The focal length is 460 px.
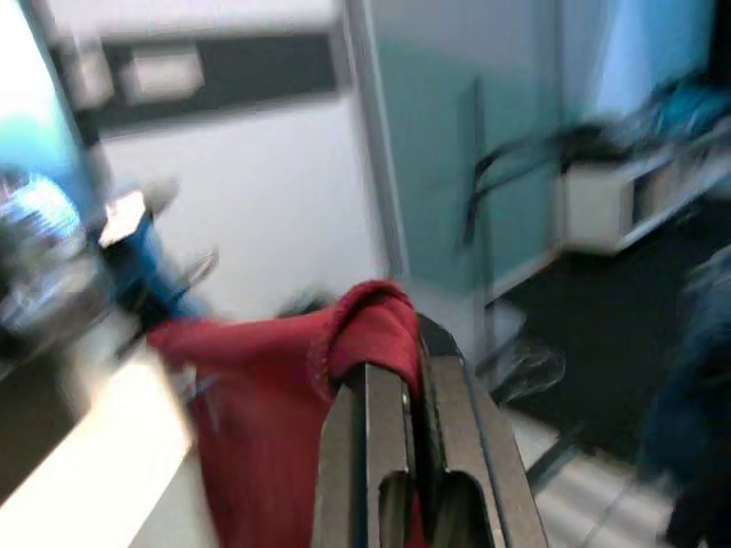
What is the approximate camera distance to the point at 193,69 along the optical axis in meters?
1.070
